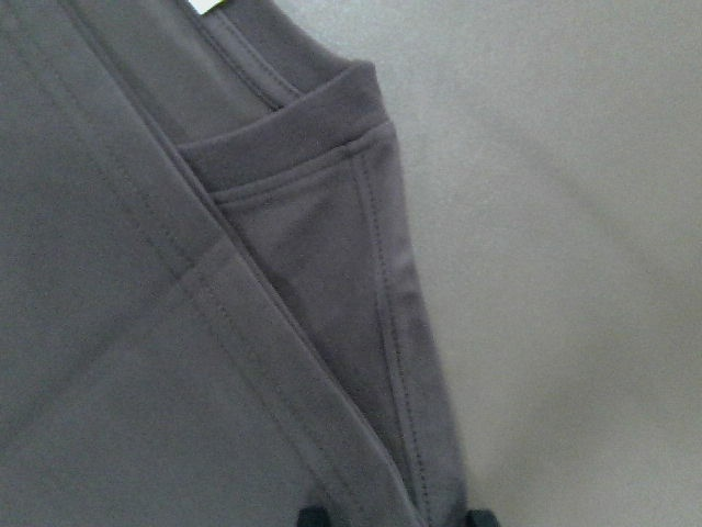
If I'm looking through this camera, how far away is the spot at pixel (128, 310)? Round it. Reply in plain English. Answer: That's 0.15 meters.
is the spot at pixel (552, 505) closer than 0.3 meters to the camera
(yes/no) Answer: yes
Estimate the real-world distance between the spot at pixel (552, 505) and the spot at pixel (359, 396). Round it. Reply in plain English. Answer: ~0.06 meters
